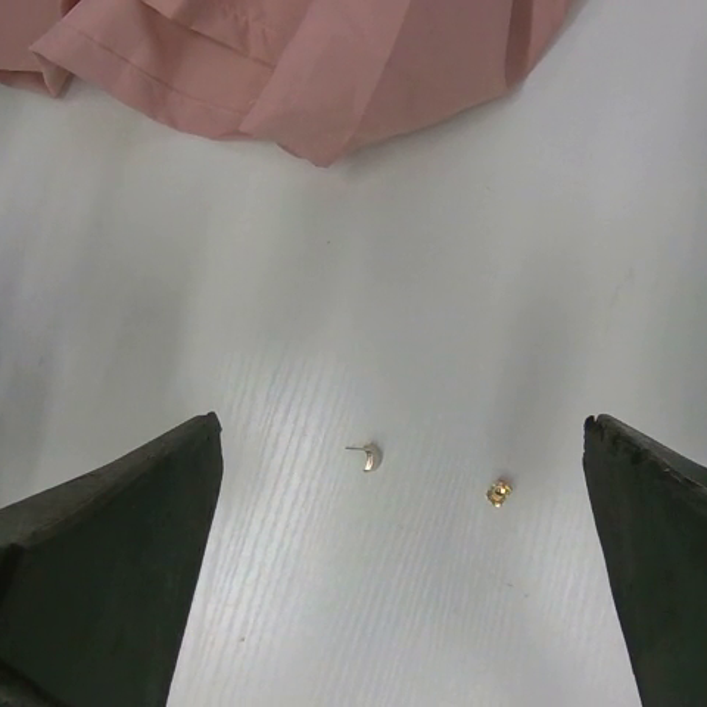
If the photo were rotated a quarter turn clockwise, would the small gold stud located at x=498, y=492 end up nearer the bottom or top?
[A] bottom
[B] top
A
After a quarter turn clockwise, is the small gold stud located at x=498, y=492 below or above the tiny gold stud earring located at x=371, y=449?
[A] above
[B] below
B
